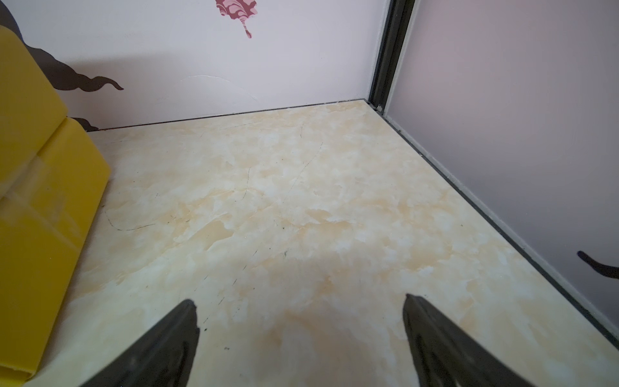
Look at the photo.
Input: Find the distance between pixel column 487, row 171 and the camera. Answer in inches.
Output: 12.4 inches.
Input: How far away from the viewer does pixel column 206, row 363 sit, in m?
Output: 0.153 meters.
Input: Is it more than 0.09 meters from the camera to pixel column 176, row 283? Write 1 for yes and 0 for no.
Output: 1
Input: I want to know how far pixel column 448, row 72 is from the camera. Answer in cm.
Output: 35.4 centimeters.
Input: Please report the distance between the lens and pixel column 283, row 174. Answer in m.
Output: 0.290 meters.
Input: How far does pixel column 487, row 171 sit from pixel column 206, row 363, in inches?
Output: 15.7 inches.
